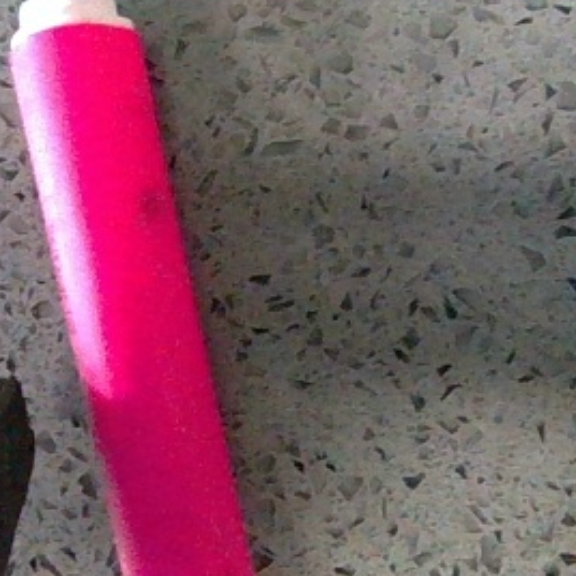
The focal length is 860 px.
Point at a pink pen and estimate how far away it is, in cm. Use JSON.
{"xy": [82, 84], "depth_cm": 9.7}
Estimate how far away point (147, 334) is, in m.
0.10
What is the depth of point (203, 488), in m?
0.10
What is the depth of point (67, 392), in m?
0.11
